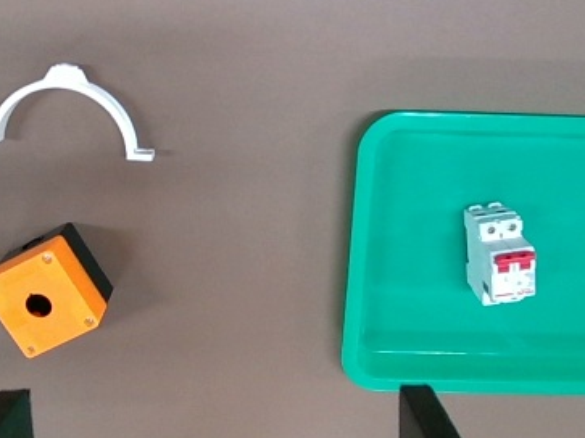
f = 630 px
Moving straight along its axis, the tool tip reaches the level of the white rectangular circuit breaker after 32.9 cm.
For the fingers to line up with the white rectangular circuit breaker, the hand should shift 21.0 cm to the right.
